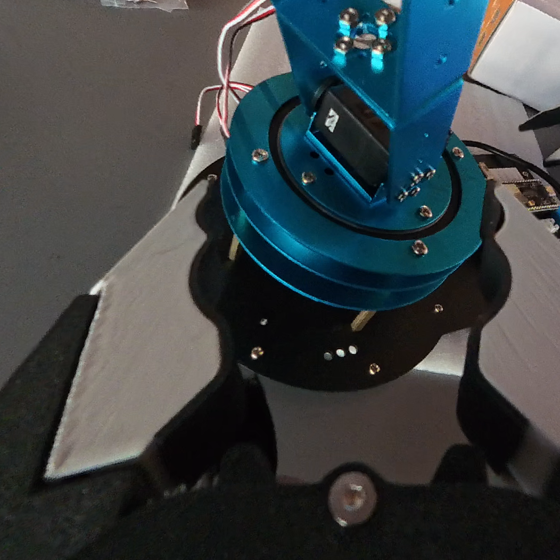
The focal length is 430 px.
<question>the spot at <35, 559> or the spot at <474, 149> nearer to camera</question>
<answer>spot at <35, 559></answer>
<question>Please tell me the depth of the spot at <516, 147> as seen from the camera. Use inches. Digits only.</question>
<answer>13.7</answer>
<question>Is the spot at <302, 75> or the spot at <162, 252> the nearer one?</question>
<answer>spot at <162, 252></answer>
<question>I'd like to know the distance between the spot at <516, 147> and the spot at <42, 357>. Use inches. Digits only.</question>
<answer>15.4</answer>
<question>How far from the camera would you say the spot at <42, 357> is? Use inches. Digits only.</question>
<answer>3.3</answer>
